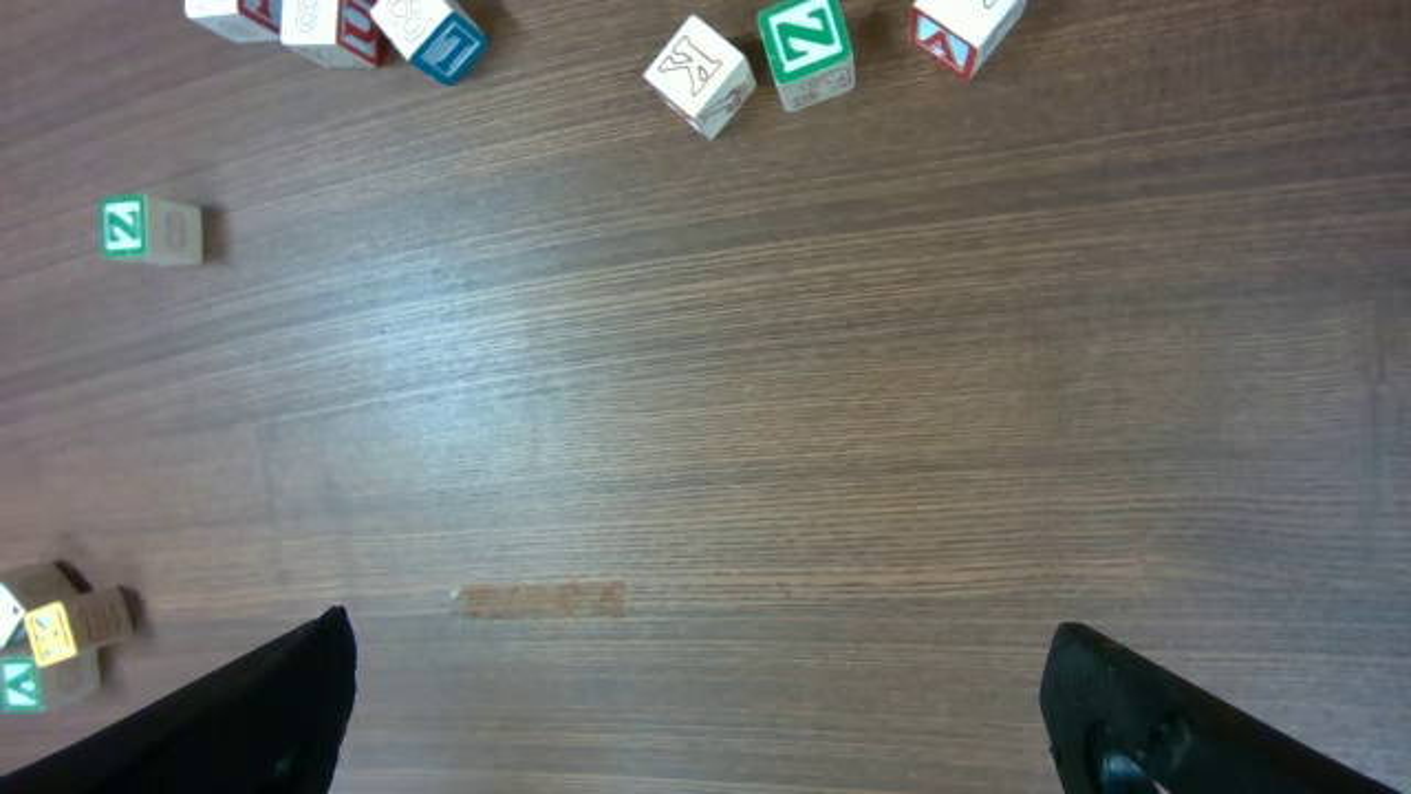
Do you know how wide the cream cube at (697, 76) is (cm)?
3.6

